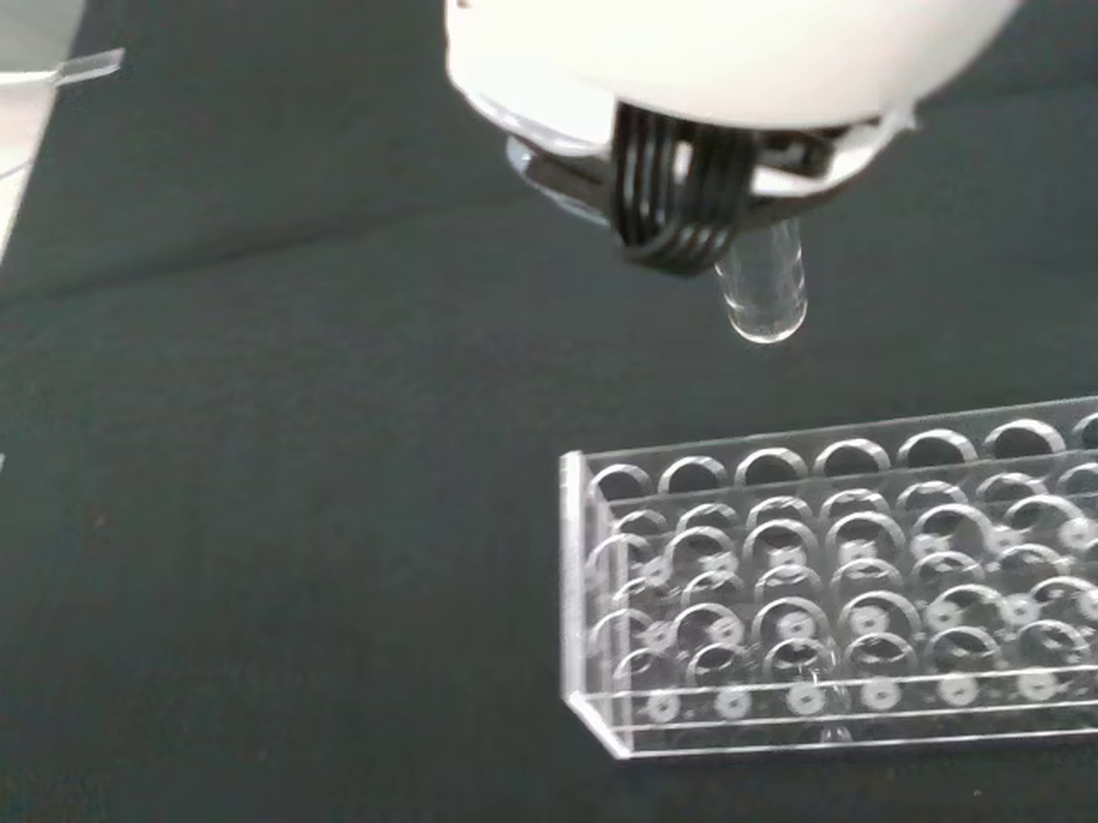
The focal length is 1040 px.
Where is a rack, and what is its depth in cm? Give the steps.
Position in the image: (843, 592)
Edge pixels: (822, 428), (839, 747)
Size in the image = sqrt((839 - 822)**2 + (747 - 428)**2) = 319 px
Real size ~ 11.8 cm
Depth = focal length * real size / size in the image = 1040 * 11.8 / 319 = 38.5 cm
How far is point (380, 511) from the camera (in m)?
0.435
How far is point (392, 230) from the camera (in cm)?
51.4
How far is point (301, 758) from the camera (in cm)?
39.0
